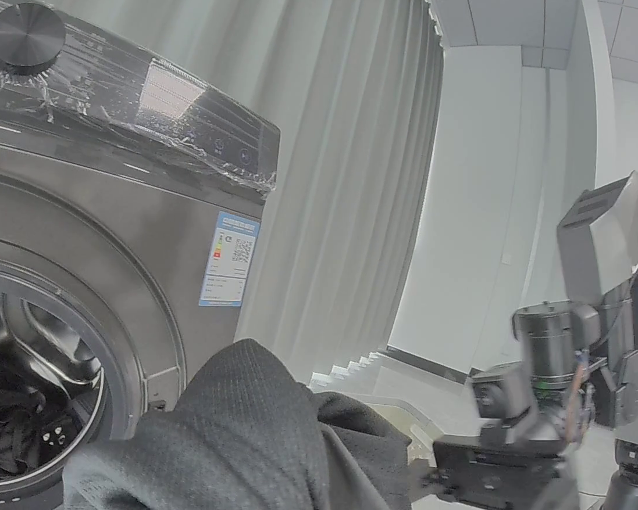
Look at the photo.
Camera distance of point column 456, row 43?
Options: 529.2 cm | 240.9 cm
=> 240.9 cm
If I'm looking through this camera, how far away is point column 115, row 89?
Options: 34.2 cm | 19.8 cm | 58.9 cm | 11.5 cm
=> 19.8 cm
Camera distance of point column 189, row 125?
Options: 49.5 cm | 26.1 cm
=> 26.1 cm
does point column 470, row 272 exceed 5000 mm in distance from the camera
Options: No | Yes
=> No
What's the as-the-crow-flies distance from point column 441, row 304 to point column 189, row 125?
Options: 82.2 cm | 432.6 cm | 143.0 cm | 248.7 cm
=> 248.7 cm
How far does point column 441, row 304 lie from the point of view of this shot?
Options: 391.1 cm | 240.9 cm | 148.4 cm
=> 240.9 cm
